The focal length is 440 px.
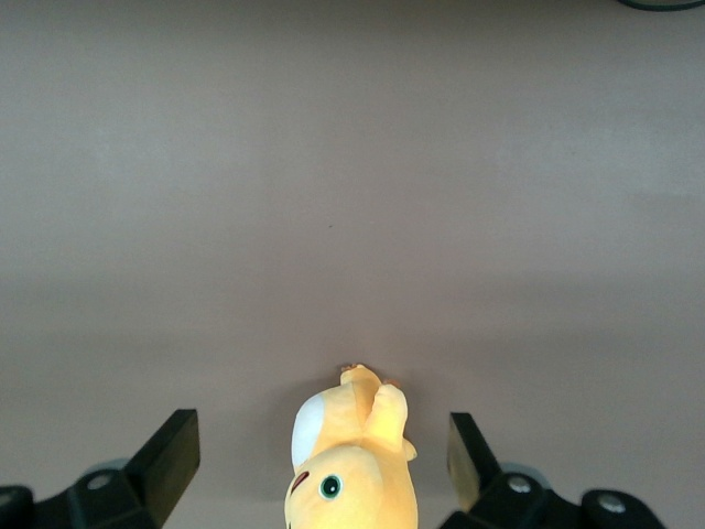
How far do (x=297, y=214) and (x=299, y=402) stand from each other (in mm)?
244

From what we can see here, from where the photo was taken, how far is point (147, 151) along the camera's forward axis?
0.534 m

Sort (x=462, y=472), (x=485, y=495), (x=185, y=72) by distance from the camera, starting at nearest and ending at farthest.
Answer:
1. (x=485, y=495)
2. (x=462, y=472)
3. (x=185, y=72)

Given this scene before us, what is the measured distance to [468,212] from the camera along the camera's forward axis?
1.745ft

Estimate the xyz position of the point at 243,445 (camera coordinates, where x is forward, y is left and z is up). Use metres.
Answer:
(0.574, 0.151, -0.241)

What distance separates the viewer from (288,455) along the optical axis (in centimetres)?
58.4

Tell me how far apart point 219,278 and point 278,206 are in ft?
0.384

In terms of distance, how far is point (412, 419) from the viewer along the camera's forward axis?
571mm

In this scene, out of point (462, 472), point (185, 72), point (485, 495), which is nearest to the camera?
point (485, 495)

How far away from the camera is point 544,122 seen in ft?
1.708

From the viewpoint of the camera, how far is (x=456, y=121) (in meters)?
0.521

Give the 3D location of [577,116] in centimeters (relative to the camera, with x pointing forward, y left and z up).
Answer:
(52.0, -25.8, 17.2)

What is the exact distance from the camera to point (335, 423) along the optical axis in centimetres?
46.6

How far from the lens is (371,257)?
1.771 feet

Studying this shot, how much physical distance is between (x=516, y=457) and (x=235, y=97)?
58.0 centimetres

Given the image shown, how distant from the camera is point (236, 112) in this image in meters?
0.524

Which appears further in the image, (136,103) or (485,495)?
(136,103)

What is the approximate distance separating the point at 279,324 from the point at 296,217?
13.7 cm

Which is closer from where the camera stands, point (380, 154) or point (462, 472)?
point (462, 472)

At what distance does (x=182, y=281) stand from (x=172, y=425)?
0.457m

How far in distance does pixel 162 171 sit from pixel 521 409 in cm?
54.0

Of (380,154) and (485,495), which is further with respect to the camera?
(380,154)

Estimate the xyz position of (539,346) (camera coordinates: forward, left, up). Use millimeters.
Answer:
(551, -226, -107)
